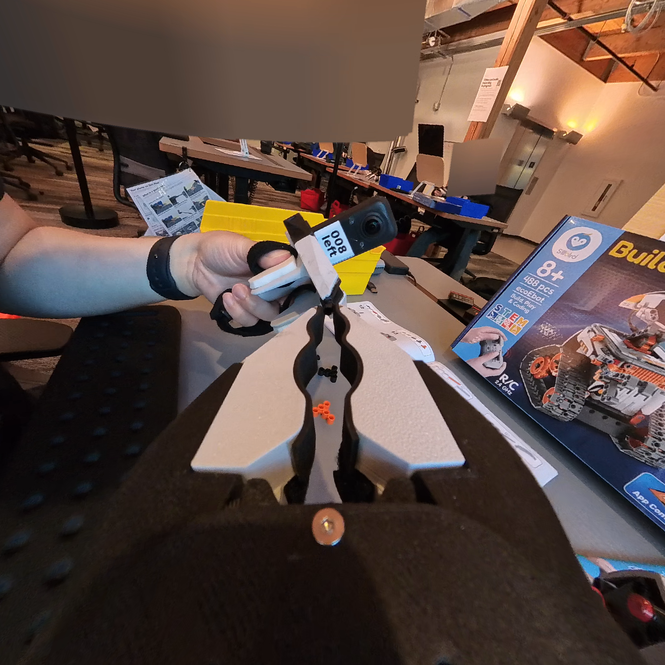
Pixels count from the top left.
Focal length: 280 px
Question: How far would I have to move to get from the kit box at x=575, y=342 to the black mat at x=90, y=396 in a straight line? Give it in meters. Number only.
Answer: 0.487

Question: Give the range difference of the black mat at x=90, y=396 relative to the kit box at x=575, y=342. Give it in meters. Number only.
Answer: -0.082

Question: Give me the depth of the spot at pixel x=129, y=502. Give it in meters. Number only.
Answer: 0.058

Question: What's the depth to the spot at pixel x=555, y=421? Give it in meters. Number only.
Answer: 0.312

